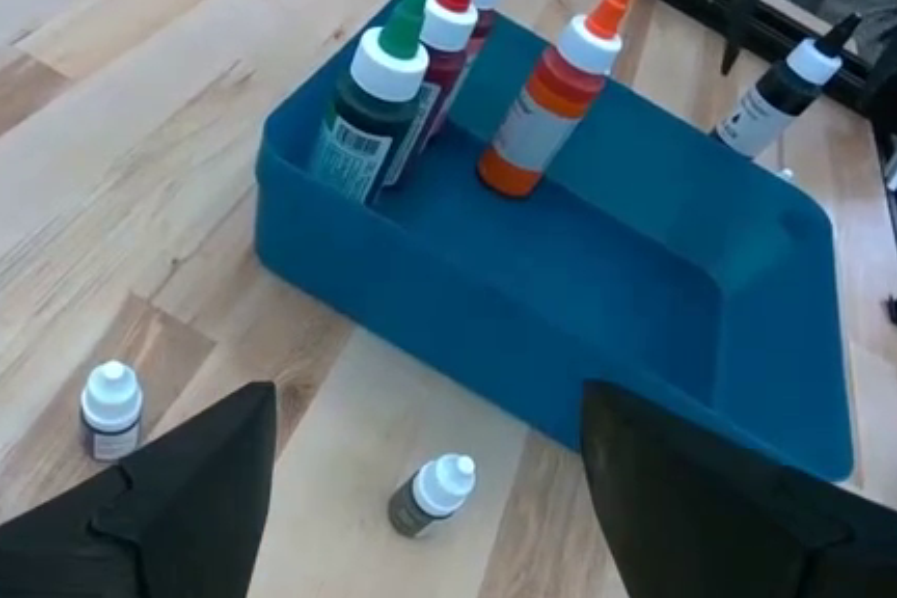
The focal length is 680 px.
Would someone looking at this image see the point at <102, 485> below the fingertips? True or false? true
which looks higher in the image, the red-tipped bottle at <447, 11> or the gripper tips the red-tipped bottle at <447, 11>
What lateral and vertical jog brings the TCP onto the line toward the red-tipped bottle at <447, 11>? right by 0.8 inches and up by 2.8 inches
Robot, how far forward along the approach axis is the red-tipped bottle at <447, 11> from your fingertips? ~8.1 inches
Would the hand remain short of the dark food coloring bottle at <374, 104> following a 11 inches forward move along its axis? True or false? false
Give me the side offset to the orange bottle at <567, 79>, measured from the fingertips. right by 3.2 inches
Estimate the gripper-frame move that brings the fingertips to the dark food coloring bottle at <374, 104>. left by 0.4 inches, up by 1.5 inches and forward by 6.6 inches
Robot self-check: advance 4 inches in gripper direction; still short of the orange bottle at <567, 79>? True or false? true
